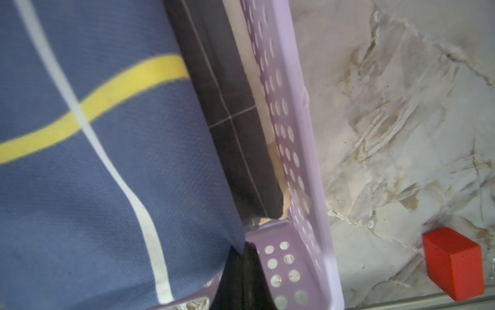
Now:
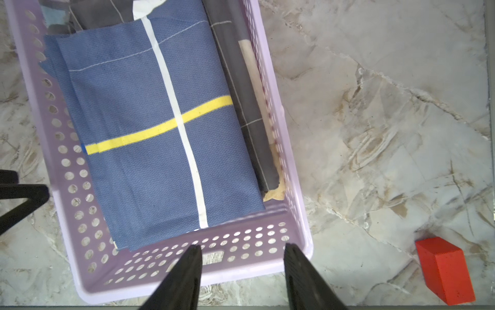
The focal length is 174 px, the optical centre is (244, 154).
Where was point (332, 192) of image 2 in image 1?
[333, 190]
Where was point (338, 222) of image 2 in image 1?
[339, 224]
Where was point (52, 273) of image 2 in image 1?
out of view
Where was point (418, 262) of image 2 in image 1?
[423, 255]
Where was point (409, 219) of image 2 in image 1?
[419, 212]
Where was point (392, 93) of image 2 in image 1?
[416, 51]
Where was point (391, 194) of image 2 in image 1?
[402, 185]
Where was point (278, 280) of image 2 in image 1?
hidden
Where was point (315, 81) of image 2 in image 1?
[312, 34]
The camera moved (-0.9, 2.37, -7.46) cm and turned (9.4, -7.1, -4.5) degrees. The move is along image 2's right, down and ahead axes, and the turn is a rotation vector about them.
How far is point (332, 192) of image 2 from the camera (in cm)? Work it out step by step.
Same point in image 1: (333, 190)
Lens distortion: small
Corrected for the turn = (333, 190) rotated by (-9.4, 7.1, 4.5) degrees = (363, 234)
Disparity in y = 234 - 192 = 42 px
Pixels from centre = 234 - 154 = 80 px
Depth = (focal length × move down - pixels from centre × move ahead) / disparity = (174 × 2.37 - 80 × (-7.46)) / 42 = (412.38 - (-596.8)) / 42 = 1009.18 / 42 = 24.0 cm
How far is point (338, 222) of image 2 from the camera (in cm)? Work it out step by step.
Same point in image 1: (339, 224)
Lens distortion: small
Corrected for the turn = (339, 224) rotated by (-9.4, 7.1, 4.5) degrees = (372, 278)
Disparity in y = 278 - 222 = 56 px
Pixels from centre = 278 - 154 = 124 px
Depth = (focal length × move down - pixels from centre × move ahead) / disparity = (174 × 2.37 - 124 × (-7.46)) / 56 = (412.38 - (-925.04)) / 56 = 1337.42 / 56 = 23.9 cm
